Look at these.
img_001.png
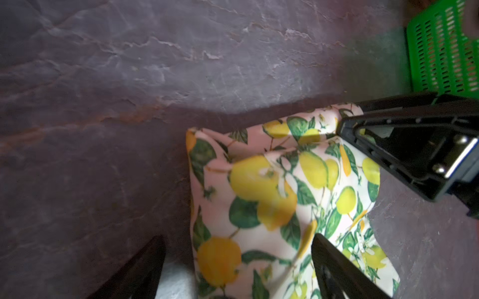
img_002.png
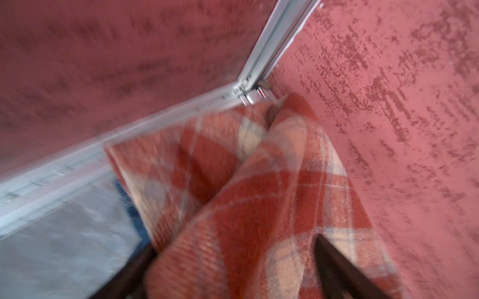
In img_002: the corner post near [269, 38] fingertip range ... 0.258 m
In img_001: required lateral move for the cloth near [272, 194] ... Right
